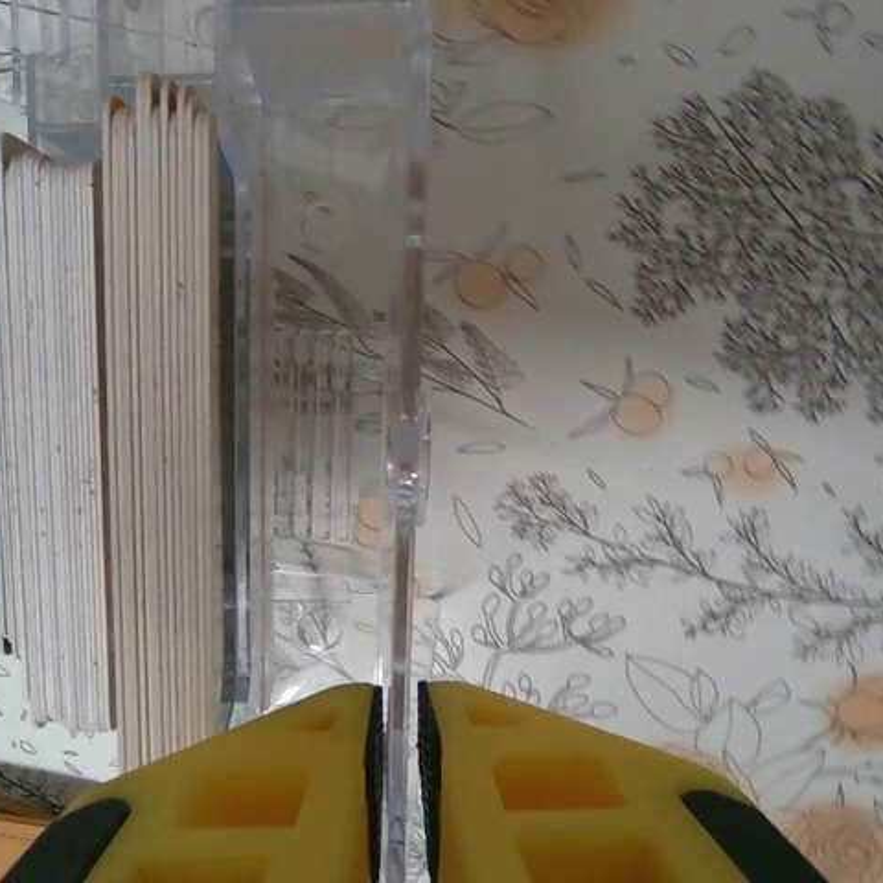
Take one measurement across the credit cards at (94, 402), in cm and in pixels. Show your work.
Actual size ≈ 8.5 cm
Edges: (92, 165), (99, 731)
Apparent size = √((99 − 92)² + (731 − 165)²) = 566 px
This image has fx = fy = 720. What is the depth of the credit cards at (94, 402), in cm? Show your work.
Depth = focal length × actual size / apparent size = 720 × 8.5 / 566 = 10.8 cm
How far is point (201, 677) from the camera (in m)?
0.110
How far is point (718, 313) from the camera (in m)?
0.163
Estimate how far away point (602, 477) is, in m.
0.172
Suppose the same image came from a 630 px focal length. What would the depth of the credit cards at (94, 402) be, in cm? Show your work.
Depth = focal length × actual size / apparent size = 630 × 8.5 / 566 = 9.5 cm
